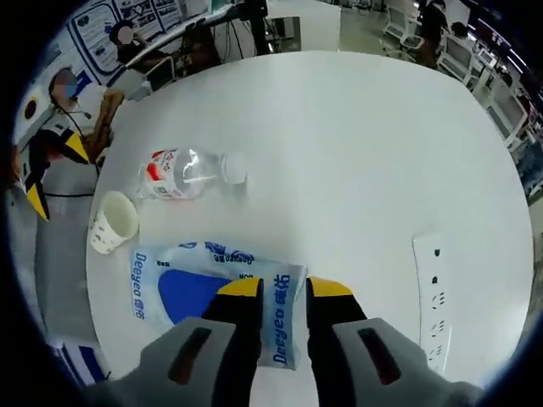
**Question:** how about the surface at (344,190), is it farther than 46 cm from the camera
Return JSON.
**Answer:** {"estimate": false}

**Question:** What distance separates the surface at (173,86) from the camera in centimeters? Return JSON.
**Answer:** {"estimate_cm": 33.6}

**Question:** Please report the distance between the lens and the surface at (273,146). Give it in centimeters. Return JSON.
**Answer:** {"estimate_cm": 21.9}

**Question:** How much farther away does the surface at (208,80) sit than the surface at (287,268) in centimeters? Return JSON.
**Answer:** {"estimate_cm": 16.4}

